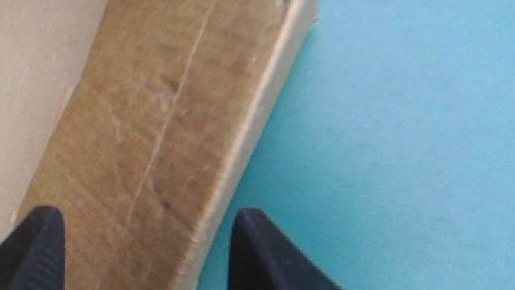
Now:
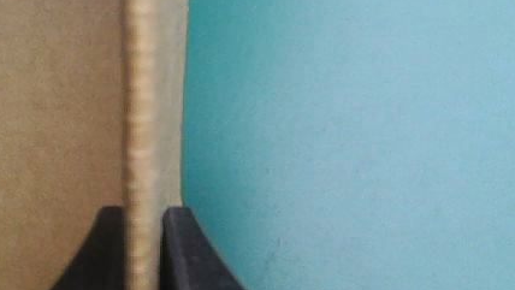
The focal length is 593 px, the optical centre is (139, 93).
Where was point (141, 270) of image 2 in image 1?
moved
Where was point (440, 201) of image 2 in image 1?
[318, 15]
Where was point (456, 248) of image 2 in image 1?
[325, 73]
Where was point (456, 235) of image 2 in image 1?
[328, 57]
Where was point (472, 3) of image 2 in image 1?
out of view
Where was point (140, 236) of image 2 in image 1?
moved
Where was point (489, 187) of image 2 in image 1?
out of view
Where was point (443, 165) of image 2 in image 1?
out of view
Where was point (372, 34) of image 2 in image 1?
out of view
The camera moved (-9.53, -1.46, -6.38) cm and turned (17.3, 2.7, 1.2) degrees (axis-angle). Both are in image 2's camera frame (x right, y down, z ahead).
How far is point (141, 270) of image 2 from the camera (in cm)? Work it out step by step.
Same point in image 1: it moved, so can't triangulate
Estimated depth: about 9.6 cm
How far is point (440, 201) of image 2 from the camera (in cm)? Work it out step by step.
Same point in image 1: (318, 15)
Lens distortion: small
With the camera's turn undone = (318, 15) rotated by (-17.3, -2.7, -1.2) degrees = (289, 192)
Disparity in x = 289 - 440 = -151 px
Pixels from centre = 289 - 139 = 150 px
Depth = (focal length * move right - pixels from centre * move ahead) / disparity = (593 * (-9.53) - 150 * (-6.38)) / (-151) = (-5651.29 - (-957)) / (-151) = -4694.29 / (-151) = 31.1 cm
